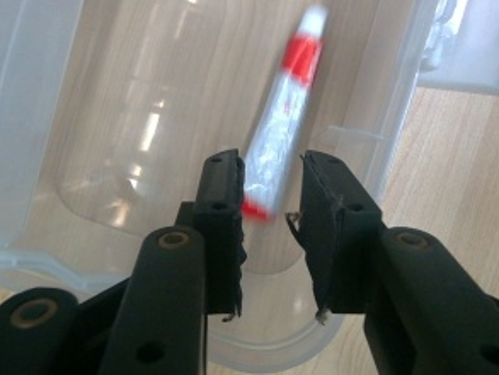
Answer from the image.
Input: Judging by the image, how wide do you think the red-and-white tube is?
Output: Maybe 2.3 centimetres.
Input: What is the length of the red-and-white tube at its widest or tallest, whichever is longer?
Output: around 13.6 centimetres
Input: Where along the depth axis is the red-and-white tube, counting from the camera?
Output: 22.6 centimetres, roughly.
